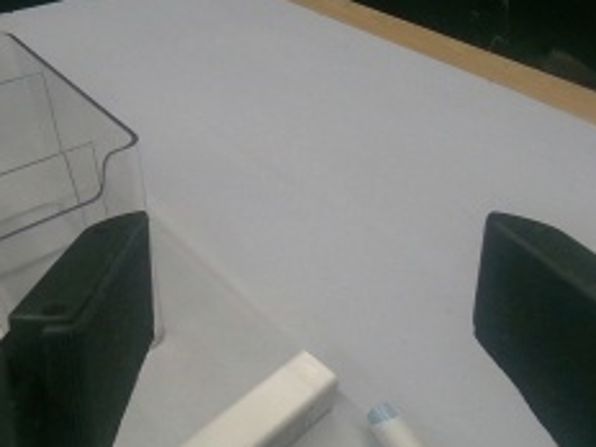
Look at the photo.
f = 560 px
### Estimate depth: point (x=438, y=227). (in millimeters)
316 mm

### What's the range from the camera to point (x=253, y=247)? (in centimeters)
29.5 cm

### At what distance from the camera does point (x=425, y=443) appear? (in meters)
0.216 m

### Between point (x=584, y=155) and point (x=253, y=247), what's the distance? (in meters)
0.235 m

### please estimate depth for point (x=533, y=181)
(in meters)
0.356 m

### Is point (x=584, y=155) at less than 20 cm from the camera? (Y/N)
N

